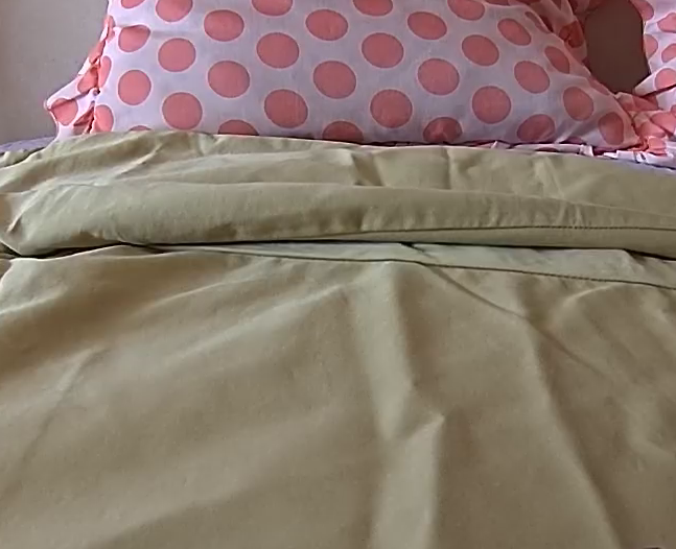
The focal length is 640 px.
**what's the real distance the point at (426, 90) to the point at (640, 50)
(Unit: cm) Number only.**
26.9

**Depth reading at the point at (346, 10) (cm)? Number only.**
42.7

**Range to the point at (259, 73) (cm)? Number only.**
41.7

**how far away is the point at (419, 492) from the camera in this shot
(Unit: cm) Number only.**
12.8

**Check whether the distance from the camera to the point at (640, 50) is below 30 centimeters.**
no

**Work out how far the point at (241, 481) is from the camera's viewpoint. (Unit: cm) Number only.**
13.2

**I'd like the distance from the camera to the point at (426, 90). (Unit: cm) Number only.**
42.5

**how far away is the point at (346, 10) from the point at (306, 130)
(Unit: cm) Number only.**
9.4

